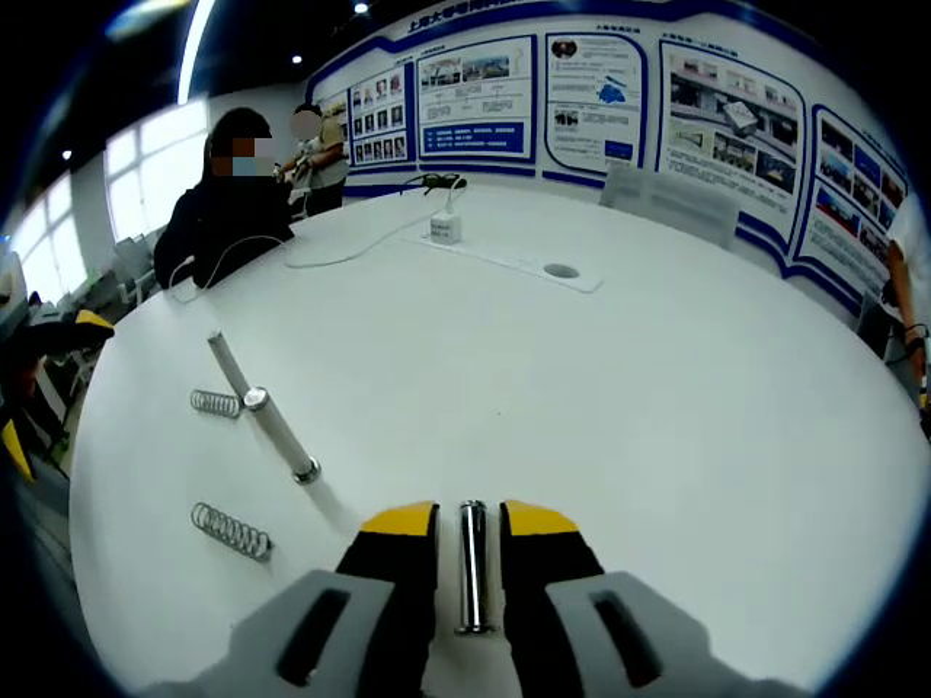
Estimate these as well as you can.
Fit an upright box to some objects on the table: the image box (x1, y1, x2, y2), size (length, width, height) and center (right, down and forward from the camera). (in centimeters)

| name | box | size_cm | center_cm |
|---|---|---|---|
| silver metal rod | [243, 387, 321, 484] | [1.4, 1.0, 5.7] | [-8.3, 4.2, 11.8] |

